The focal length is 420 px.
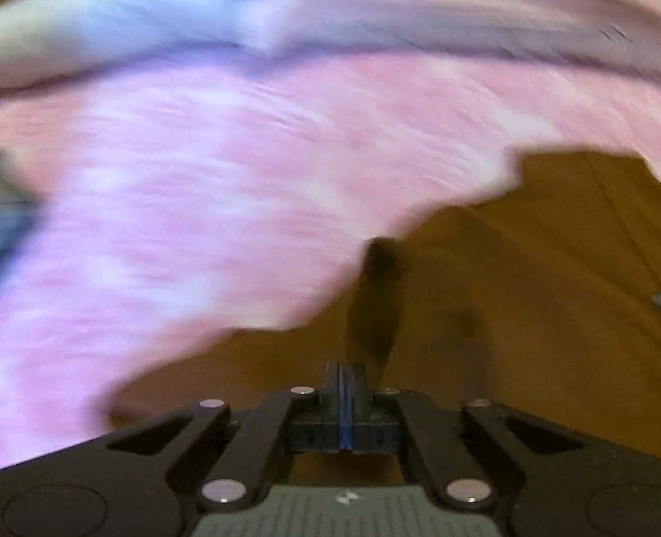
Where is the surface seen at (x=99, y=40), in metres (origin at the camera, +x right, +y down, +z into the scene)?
(-0.343, -0.333, 0.475)

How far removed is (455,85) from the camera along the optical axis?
1.514ft

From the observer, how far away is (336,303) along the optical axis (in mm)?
284

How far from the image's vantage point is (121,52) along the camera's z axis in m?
0.503

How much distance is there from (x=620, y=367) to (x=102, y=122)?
0.591 m

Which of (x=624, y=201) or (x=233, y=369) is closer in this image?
(x=233, y=369)

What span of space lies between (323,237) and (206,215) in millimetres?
105

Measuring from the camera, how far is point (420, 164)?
378 millimetres

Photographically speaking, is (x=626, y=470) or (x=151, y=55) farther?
(x=151, y=55)

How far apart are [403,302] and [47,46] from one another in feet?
2.093

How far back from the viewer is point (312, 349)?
0.816ft

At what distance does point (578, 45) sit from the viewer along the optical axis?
48.6 centimetres

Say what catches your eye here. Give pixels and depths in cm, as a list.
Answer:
- large brown garment (555,307): 26.5 cm
- pink rose-print blanket (191,195): 36.2 cm

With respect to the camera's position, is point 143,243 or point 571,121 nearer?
point 143,243

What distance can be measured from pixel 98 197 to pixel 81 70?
1.056ft

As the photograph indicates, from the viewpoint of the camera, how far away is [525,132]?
409mm

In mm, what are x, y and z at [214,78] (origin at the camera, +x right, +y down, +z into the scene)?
(-153, -248, 489)

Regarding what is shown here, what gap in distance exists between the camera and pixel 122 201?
361mm
